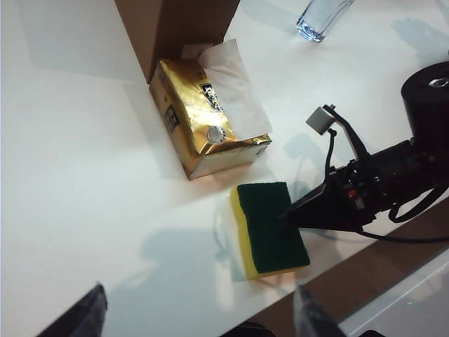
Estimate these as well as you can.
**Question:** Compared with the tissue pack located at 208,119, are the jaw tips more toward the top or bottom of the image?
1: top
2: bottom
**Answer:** 2

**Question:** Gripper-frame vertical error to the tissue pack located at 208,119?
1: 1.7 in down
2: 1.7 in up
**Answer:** 1

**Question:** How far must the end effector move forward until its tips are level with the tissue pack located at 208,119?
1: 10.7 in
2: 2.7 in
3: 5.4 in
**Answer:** 1

